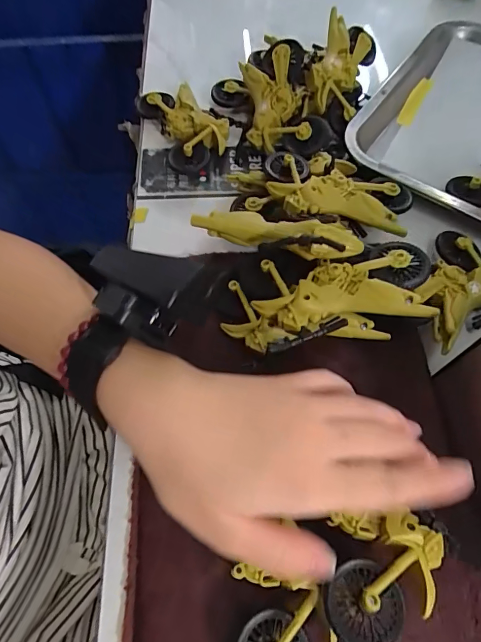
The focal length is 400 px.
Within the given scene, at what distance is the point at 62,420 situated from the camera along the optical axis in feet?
1.314

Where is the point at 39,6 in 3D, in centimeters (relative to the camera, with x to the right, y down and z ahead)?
(-44.5, -69.7, 89.1)

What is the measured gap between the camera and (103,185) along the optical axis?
737 mm

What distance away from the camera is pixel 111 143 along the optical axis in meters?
0.685

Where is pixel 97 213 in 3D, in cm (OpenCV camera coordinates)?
(-27.2, -20.3, 76.2)

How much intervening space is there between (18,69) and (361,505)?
29.77 inches

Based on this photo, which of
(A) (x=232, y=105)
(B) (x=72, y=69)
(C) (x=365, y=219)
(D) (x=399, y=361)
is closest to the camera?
(D) (x=399, y=361)

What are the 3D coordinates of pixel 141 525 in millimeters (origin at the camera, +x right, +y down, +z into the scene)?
(-56, 117, 230)

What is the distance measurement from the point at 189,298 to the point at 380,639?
21.6 cm

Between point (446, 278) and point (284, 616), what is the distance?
23.0 centimetres

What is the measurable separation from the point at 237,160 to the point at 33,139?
0.500 m

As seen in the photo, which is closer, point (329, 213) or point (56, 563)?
point (329, 213)

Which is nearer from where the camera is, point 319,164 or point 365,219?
point 365,219

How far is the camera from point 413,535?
7.93 inches

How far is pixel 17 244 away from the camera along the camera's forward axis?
29.0 centimetres

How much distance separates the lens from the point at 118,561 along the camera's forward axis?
0.745 ft

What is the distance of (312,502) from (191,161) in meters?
0.289

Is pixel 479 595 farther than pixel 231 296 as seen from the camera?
No

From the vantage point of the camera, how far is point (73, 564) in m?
0.362

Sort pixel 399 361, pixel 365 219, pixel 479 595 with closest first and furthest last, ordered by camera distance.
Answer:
pixel 479 595 → pixel 399 361 → pixel 365 219

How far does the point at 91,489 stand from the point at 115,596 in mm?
188

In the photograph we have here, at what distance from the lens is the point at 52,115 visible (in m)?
0.665

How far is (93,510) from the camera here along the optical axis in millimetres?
382
